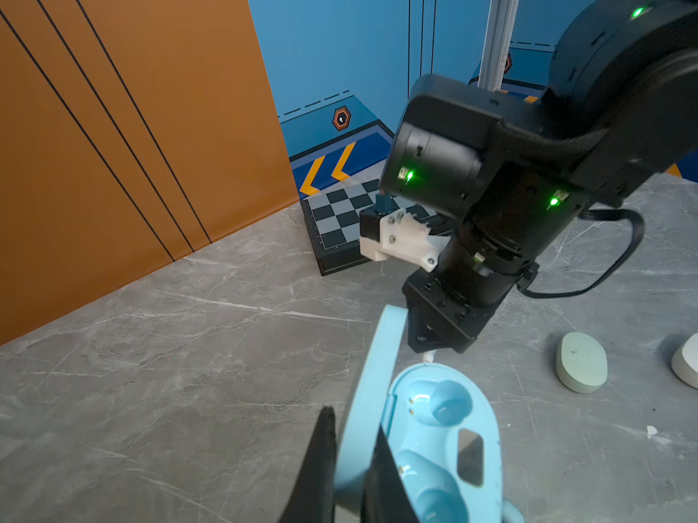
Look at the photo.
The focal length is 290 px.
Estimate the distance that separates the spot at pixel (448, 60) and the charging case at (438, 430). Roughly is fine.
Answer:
0.81 meters.
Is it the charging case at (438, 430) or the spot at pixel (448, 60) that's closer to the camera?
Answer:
The charging case at (438, 430).
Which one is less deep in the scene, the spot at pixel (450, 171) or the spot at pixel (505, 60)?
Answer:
The spot at pixel (450, 171).
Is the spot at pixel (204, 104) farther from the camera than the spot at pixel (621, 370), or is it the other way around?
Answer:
The spot at pixel (204, 104).
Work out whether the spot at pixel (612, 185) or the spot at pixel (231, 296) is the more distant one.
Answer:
The spot at pixel (231, 296).
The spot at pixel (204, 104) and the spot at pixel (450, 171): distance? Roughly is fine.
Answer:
0.45 meters.
